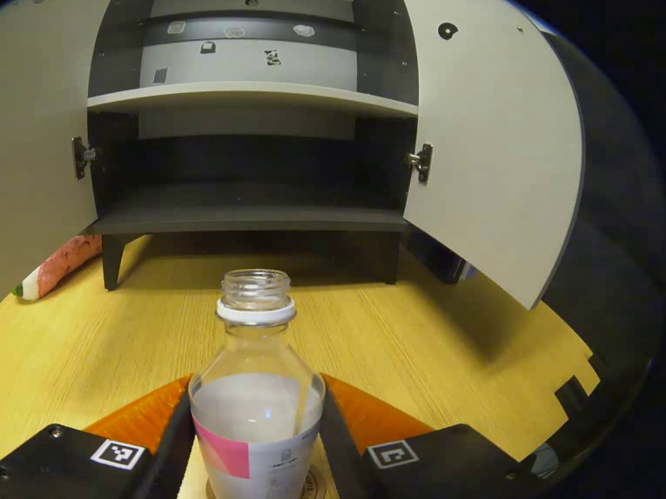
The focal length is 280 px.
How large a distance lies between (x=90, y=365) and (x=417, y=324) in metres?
0.403

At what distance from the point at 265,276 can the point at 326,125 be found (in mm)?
522

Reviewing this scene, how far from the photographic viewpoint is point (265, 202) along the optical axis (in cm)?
37.2

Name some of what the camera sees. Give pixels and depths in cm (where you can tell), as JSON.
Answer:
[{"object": "tabletop", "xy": [92, 357], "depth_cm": 19.4}, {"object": "round brown coaster", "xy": [314, 494]}, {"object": "bottle", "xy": [256, 417], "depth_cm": 8.2}, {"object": "grey cabinet", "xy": [249, 100]}]

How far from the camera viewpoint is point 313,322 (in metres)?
0.327

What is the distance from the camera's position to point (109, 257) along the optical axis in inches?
11.52

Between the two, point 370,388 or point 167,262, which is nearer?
point 370,388

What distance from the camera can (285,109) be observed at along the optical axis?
0.493 m

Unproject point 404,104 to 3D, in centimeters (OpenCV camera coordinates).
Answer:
(10.9, -21.5, 31.9)

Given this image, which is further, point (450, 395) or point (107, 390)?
point (450, 395)

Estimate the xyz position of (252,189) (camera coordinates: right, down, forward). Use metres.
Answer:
(-0.128, -0.115, 0.436)

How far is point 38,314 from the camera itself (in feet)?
0.693

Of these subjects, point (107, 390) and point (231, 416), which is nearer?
point (231, 416)

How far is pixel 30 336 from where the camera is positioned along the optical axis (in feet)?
0.573

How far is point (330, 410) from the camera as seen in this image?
0.107m

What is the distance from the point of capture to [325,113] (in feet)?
1.707

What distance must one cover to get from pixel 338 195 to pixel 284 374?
383 mm

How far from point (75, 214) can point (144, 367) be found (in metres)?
0.211
